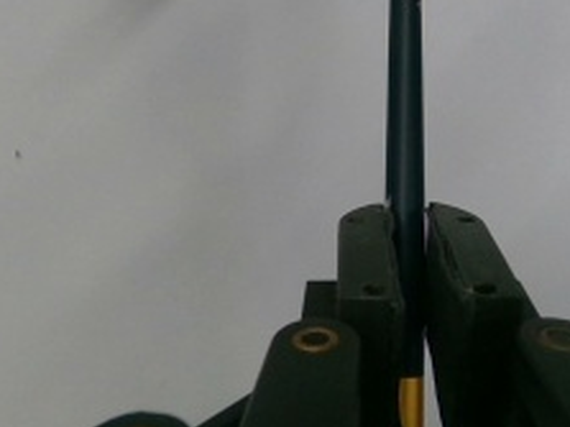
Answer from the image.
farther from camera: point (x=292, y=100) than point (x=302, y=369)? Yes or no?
yes
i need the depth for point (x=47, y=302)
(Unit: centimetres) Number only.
20.2
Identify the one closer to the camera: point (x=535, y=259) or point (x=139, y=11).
point (x=535, y=259)
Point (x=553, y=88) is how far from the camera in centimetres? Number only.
18.0
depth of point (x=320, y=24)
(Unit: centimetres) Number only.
20.1
